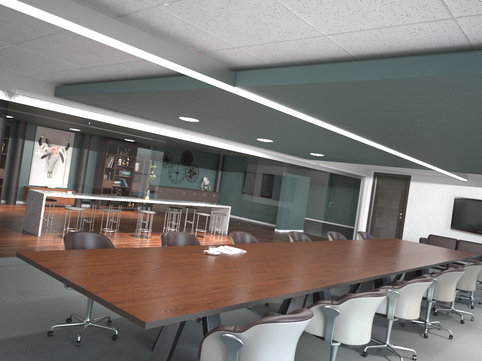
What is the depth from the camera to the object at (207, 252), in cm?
353.0
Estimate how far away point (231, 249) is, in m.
3.805
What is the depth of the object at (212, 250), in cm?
356.6
